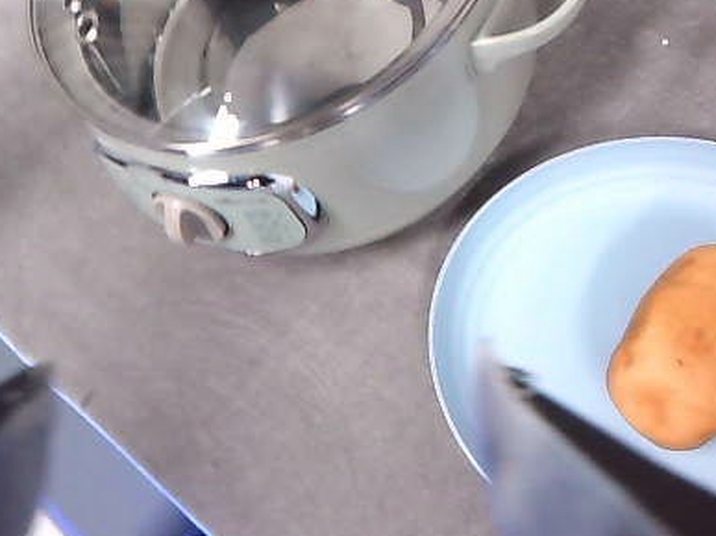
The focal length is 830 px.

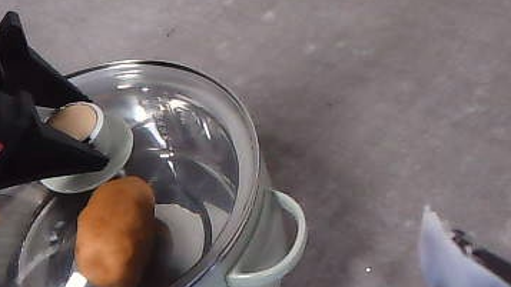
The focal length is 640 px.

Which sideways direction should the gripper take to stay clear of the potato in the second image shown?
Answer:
Right.
